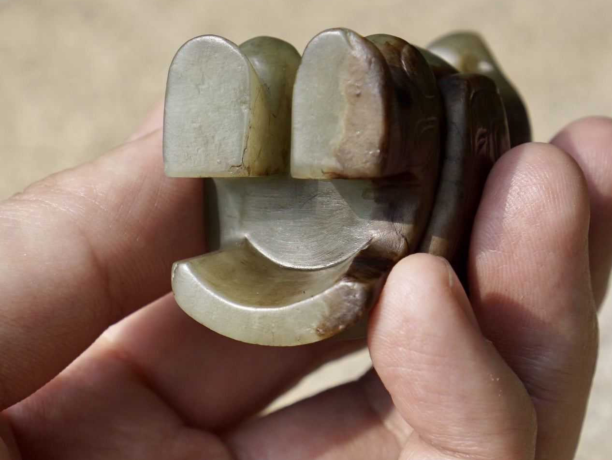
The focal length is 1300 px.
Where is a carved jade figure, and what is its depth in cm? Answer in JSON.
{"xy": [327, 172], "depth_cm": 15.5}
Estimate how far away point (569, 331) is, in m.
0.168
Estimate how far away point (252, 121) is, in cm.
16.2
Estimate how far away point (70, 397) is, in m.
0.186
